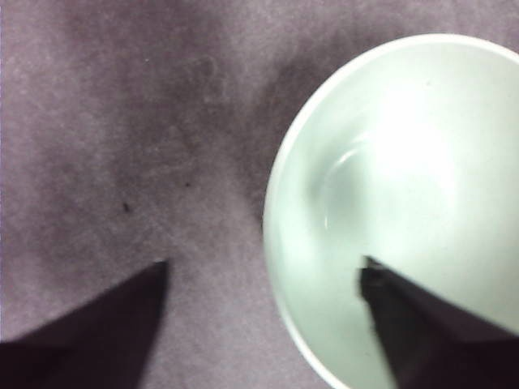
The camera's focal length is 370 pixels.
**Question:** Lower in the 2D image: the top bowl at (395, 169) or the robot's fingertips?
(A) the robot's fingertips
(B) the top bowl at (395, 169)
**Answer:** A

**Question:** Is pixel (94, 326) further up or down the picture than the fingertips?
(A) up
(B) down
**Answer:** B

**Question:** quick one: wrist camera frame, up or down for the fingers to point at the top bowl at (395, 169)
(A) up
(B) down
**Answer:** A

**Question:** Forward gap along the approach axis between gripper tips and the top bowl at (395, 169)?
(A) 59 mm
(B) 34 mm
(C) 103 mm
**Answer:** A

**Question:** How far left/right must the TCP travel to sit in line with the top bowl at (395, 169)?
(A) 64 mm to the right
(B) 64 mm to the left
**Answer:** A

